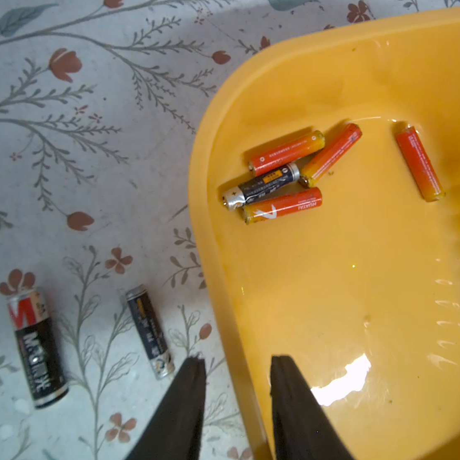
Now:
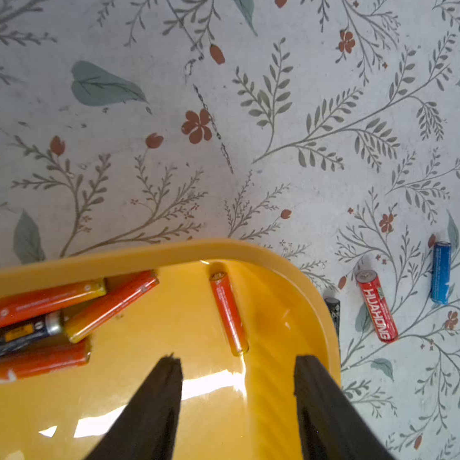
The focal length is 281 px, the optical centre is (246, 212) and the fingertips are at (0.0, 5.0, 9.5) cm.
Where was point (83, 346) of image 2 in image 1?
[319, 187]
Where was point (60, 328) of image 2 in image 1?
[299, 174]
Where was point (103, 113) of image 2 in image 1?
[291, 14]
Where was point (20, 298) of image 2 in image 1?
[268, 147]
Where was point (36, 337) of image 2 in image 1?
[284, 181]
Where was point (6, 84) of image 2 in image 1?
[228, 4]
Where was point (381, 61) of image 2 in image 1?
out of view
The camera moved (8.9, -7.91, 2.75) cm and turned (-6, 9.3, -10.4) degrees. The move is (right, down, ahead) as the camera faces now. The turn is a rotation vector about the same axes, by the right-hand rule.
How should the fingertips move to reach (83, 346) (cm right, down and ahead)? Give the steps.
Match in image 1: (319, 187)
Lens distortion: small
With the camera's turn undone = (319, 187) rotated by (6, -9.3, 10.4) degrees = (279, 168)
Disparity in x = 279 - 83 = 196 px
Pixels from centre = 279 - 246 = 33 px
Depth = (focal length * move right - pixels from centre * move ahead) / disparity = (281 * 8.9 - 33 * 2.75) / 196 = (2500.9 - 90.75) / 196 = 2410.15 / 196 = 12.3 cm
Right of the camera: about -7.1 cm
Down from the camera: about 5.5 cm
From the fingertips = (right, down, depth) - fingertips = (-7.1, 5.5, 12.3) - (0.0, 5.0, 9.5) = (-7.1, 0.5, 2.8) cm
Between the fingers? no
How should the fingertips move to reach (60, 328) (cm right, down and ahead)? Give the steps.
Match in image 1: (299, 174)
Lens distortion: small
With the camera's turn undone = (299, 174) rotated by (6, -9.3, 10.4) degrees = (262, 151)
Disparity in x = 262 - 60 = 202 px
Pixels from centre = 262 - 246 = 16 px
Depth = (focal length * move right - pixels from centre * move ahead) / disparity = (281 * 8.9 - 16 * 2.75) / 202 = (2500.9 - 44) / 202 = 2456.9 / 202 = 12.2 cm
Right of the camera: about -8.0 cm
Down from the camera: about 4.7 cm
From the fingertips = (right, down, depth) - fingertips = (-8.0, 4.7, 12.2) - (0.0, 5.0, 9.5) = (-8.0, -0.3, 2.7) cm
Between the fingers? no
